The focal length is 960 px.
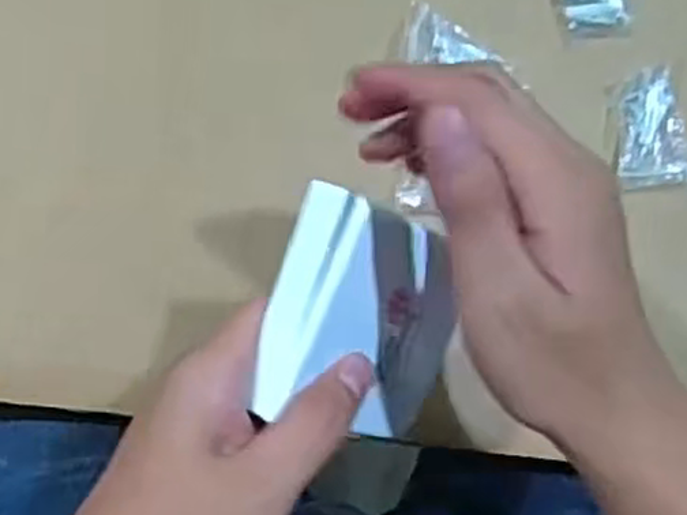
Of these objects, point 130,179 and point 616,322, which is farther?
point 130,179

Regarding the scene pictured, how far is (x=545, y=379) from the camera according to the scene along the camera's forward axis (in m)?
0.306

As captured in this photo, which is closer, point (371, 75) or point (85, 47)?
point (371, 75)

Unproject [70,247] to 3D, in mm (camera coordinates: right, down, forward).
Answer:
(-138, -4, 490)

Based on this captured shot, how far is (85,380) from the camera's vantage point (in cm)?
47.5

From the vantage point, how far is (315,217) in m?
0.338

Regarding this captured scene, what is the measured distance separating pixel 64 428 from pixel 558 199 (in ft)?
0.930

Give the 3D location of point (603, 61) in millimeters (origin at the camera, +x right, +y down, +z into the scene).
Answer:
(138, -103, 524)

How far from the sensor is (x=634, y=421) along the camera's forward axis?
1.044ft

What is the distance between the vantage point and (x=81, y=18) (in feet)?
1.679

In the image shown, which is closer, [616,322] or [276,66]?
[616,322]

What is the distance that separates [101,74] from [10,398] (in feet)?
0.567

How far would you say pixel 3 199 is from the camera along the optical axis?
48.7cm

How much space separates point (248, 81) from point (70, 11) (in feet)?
0.318

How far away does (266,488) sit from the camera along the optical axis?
1.050 feet

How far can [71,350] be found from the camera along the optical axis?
0.477 m

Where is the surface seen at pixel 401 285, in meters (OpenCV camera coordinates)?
(0.022, 0.011, 0.357)

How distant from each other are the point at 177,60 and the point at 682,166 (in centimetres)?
27.0

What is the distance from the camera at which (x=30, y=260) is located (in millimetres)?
484

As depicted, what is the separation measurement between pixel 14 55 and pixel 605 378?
344 millimetres

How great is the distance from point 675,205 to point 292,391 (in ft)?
0.921
